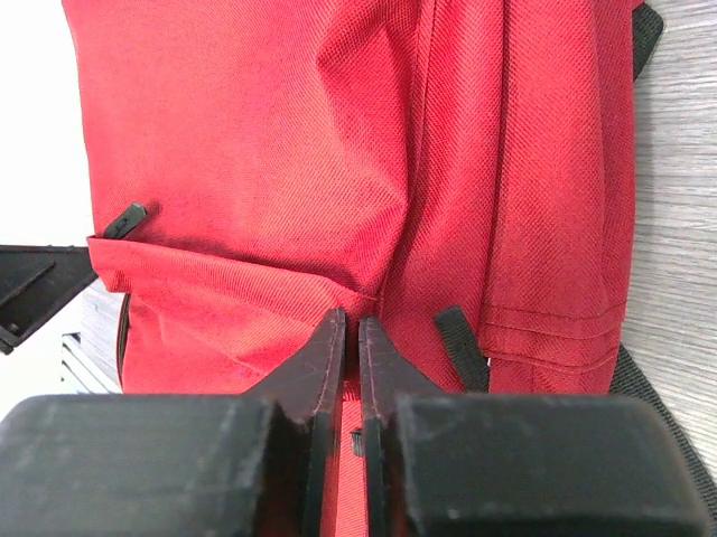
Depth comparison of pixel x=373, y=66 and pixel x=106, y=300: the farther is pixel x=106, y=300.
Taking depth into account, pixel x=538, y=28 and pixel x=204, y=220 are 0.16 meters apart.
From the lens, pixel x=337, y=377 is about 0.09 meters away.
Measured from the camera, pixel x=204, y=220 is 0.21 meters away.
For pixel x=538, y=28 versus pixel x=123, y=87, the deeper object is pixel x=123, y=87.
